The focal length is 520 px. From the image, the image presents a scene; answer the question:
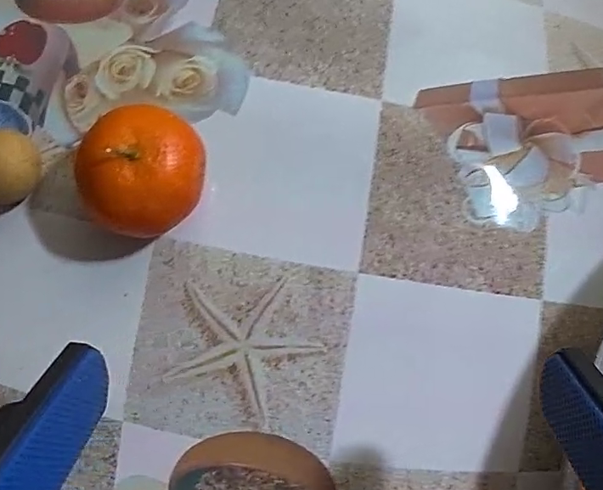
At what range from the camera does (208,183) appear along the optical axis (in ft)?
0.557

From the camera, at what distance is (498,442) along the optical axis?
0.526ft

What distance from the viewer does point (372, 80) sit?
7.05 inches

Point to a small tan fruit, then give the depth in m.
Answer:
(5,166), 0.147 m

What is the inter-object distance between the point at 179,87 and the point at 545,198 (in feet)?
0.453

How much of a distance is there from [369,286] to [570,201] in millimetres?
84

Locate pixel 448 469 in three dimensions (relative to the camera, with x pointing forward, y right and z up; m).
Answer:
(0.158, 0.048, -0.076)

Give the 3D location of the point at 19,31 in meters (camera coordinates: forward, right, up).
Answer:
(0.175, -0.115, 0.083)

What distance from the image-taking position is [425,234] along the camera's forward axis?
0.561ft

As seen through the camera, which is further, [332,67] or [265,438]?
[332,67]

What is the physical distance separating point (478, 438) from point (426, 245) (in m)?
0.069

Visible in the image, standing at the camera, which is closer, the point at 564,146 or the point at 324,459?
the point at 324,459

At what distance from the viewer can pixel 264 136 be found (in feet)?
0.568

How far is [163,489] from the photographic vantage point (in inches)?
5.96

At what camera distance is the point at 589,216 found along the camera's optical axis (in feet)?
0.575

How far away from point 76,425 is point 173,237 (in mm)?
82

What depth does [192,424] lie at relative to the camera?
0.156 meters
